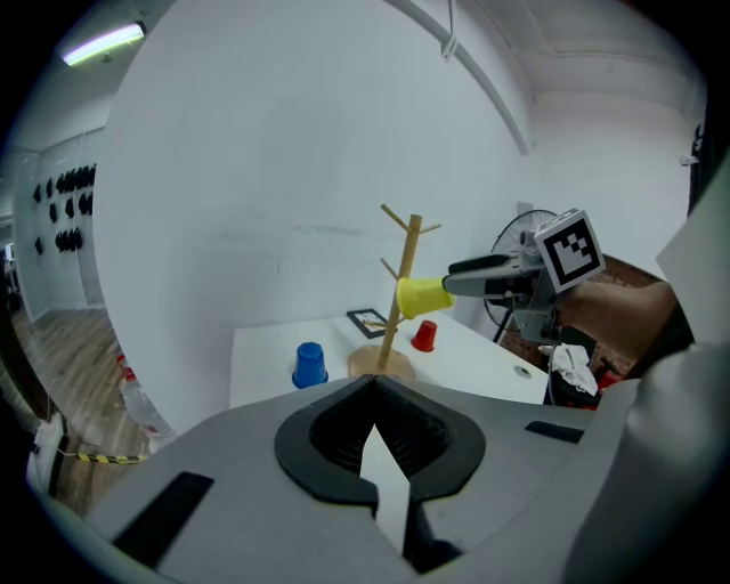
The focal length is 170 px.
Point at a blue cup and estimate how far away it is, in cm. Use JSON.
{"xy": [310, 366], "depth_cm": 28.9}
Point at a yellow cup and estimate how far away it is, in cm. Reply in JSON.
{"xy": [422, 298], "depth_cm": 25.1}
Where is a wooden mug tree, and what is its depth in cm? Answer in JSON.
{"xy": [407, 246], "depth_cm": 29.4}
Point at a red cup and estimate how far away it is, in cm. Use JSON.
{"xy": [424, 337], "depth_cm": 47.9}
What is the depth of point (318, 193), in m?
0.42
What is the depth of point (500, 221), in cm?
104.7
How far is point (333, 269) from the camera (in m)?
0.52
